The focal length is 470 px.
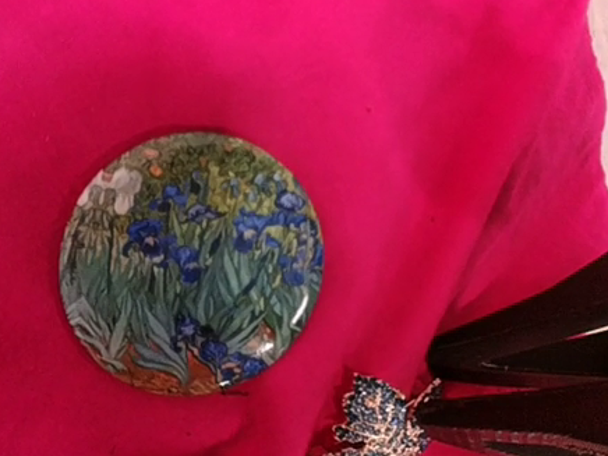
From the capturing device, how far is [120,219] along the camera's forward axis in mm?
69

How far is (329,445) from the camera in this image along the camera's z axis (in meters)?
0.10

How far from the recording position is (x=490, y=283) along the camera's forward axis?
121 mm

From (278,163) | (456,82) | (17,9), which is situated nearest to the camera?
(17,9)

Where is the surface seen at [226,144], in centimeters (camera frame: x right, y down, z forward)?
(-1.2, -1.3, 7.5)

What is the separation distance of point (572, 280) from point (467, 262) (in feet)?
0.08

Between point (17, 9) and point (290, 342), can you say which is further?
point (290, 342)

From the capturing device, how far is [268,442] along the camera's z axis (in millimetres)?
88

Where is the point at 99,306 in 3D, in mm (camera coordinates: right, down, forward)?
(-31, 12, 69)

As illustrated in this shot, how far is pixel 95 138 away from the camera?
67mm

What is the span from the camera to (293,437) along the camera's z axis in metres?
0.09

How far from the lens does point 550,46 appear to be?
113 millimetres

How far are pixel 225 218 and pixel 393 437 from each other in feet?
0.21

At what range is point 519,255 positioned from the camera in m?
0.12

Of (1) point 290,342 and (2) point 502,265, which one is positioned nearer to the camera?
(1) point 290,342

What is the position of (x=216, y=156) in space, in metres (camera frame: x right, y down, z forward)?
(-0.013, -0.011, 0.074)

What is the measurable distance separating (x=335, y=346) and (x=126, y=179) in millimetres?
51

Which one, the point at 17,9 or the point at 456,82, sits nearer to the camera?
the point at 17,9

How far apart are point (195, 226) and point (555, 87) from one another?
0.10 metres

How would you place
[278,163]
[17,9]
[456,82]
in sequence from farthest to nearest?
[456,82]
[278,163]
[17,9]

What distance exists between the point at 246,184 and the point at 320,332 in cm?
3.2

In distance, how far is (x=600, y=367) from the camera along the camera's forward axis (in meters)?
0.11
